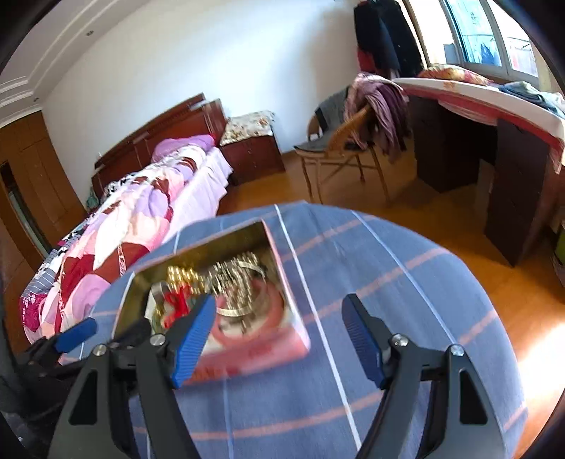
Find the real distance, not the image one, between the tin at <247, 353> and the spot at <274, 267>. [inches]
About 4.4in apart.
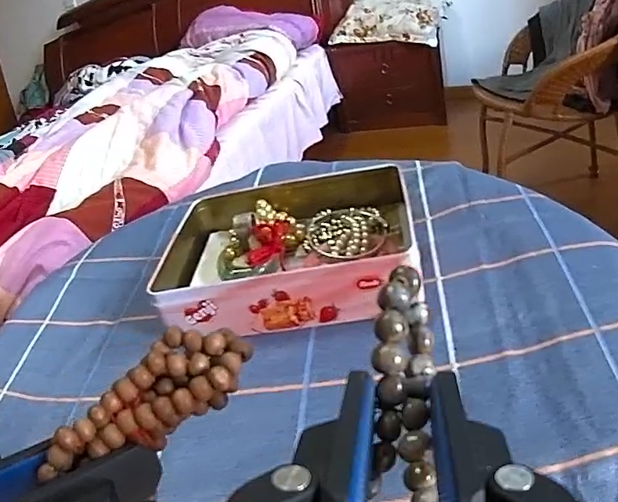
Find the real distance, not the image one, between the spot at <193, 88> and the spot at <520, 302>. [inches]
About 44.7in apart.
